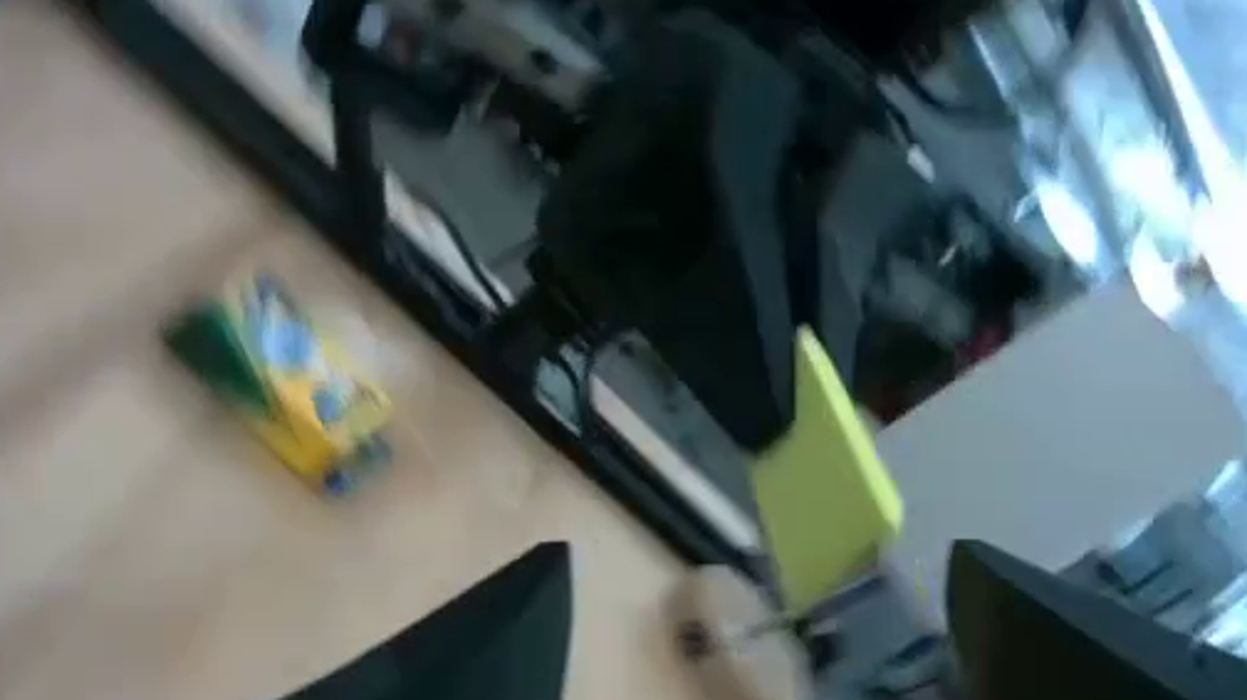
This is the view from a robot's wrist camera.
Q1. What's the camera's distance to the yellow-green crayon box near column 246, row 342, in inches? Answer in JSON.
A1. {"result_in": 15.1}

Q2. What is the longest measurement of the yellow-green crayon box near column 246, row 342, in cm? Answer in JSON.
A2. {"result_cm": 12.0}

